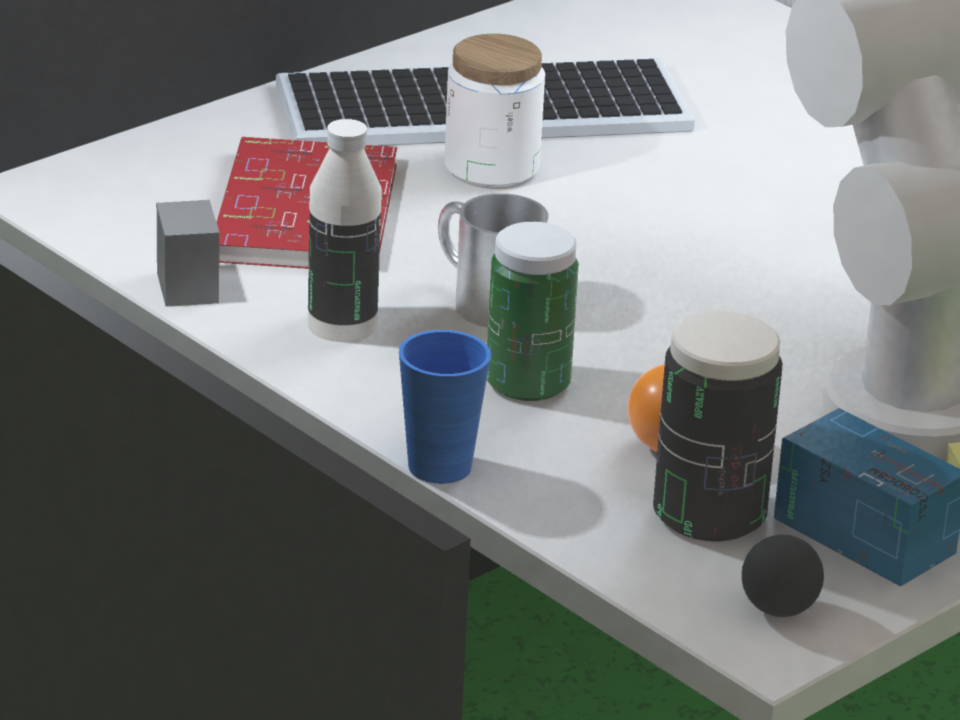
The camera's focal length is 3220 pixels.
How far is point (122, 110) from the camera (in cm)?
281.5
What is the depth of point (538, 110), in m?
2.745
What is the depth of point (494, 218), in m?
2.578
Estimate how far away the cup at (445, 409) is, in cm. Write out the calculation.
Actual size: about 11.2 cm
Edges: (445, 330), (445, 483)
Size in the image = 483 - 330 = 153 px
Distance = focal length * actual size / size in the image = 3220 * 11.2 / 153 = 235.7 cm
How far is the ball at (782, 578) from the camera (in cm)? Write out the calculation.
Actual size: about 5.6 cm
Edges: (782, 534), (782, 616)
Size in the image = 616 - 534 = 82 px
Distance = focal length * actual size / size in the image = 3220 * 5.6 / 82 = 219.9 cm
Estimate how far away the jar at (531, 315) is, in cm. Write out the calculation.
Actual size: about 13.6 cm
Edges: (526, 400), (537, 222)
Size in the image = sqrt((537 - 526)^2 + (400 - 222)^2) = 178 px
Distance = focal length * actual size / size in the image = 3220 * 13.6 / 178 = 246.0 cm
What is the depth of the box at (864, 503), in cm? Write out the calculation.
Actual size: about 9.1 cm
Edges: (840, 553), (897, 438)
Size in the image = sqrt((897 - 840)^2 + (553 - 438)^2) = 128 px
Distance = focal length * actual size / size in the image = 3220 * 9.1 / 128 = 228.9 cm
